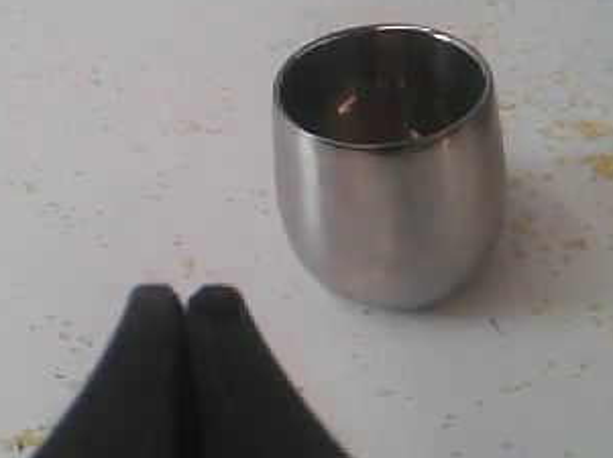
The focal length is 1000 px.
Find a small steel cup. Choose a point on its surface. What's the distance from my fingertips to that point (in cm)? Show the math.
Where the fingertips would meet: pixel (184, 359), depth ≈ 12.0 cm
Small steel cup: pixel (369, 96), depth ≈ 34.2 cm
Forward = object depth − fingertip depth = 34.2 − 12.0 = 22.2 cm
Right of the fingertips ≈ 6.6 cm
Down from the fingertips ≈ -3.0 cm
Straight-line distance = √(forward² + right² + down²) = √(22.2² + 6.6² + (-3.0)²) = 23.4 cm
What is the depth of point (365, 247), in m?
0.301
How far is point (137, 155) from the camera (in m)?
0.418
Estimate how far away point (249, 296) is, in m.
0.338
